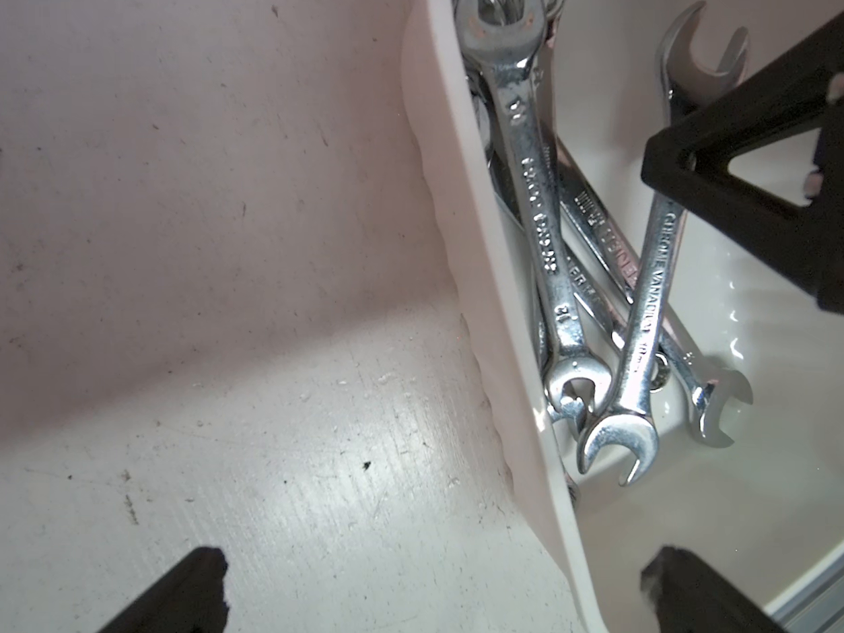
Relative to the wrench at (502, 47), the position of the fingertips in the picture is lower.
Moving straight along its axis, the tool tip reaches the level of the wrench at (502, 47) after 11 centimeters.
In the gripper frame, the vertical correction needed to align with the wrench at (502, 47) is 10 centimeters up.
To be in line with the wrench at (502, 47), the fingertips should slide 2 centimeters to the right.
